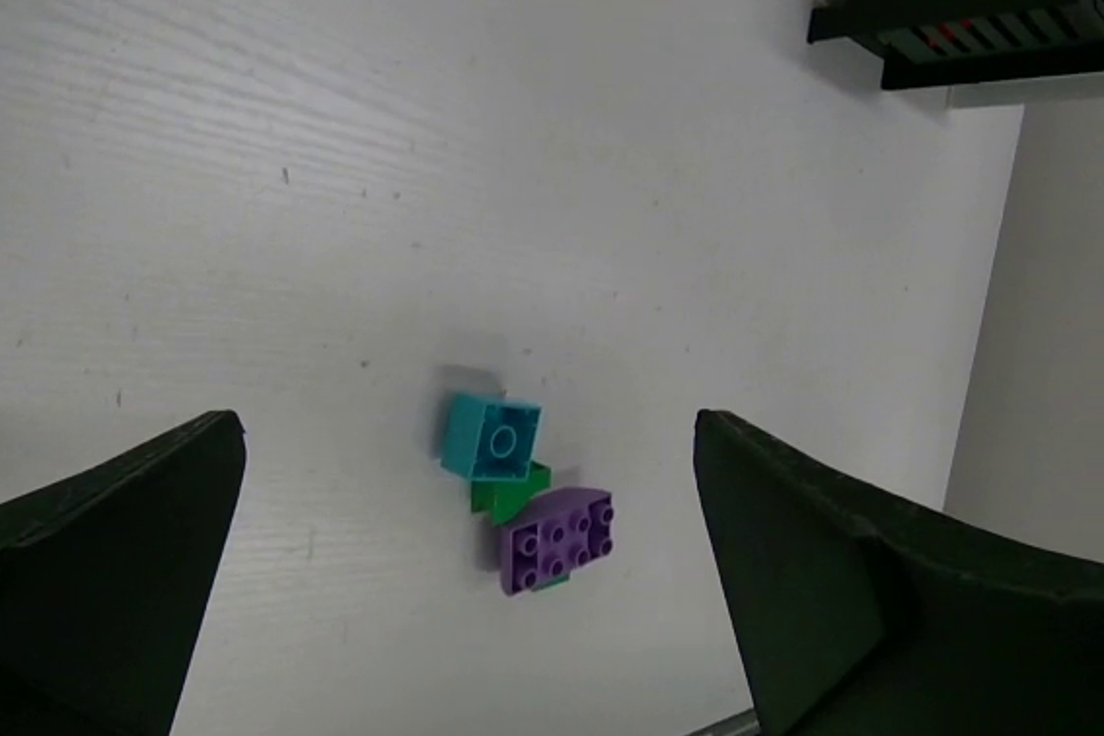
width (the purple brick at (557, 536)) - 0.036 m.
the purple brick at (557, 536) range from camera - 0.336 m.
